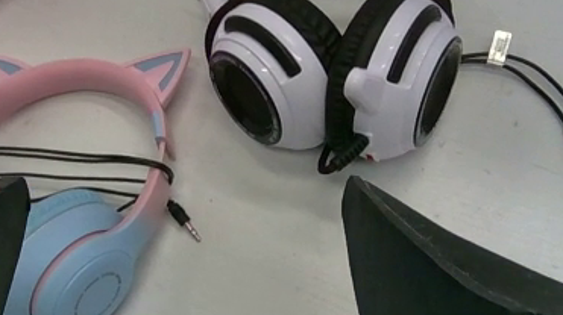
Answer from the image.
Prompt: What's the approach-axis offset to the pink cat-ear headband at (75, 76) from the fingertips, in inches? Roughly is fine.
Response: I'd say 9 inches.

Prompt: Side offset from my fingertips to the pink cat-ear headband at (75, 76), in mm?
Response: Best guess: 95 millimetres to the left.

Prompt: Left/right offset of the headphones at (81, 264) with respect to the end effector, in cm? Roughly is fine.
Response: Approximately 6 centimetres to the left.

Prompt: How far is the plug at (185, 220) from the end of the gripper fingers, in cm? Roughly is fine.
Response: The fingertips are 24 centimetres from the plug at (185, 220).

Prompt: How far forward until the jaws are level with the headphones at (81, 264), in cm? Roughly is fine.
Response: 6 centimetres ahead.

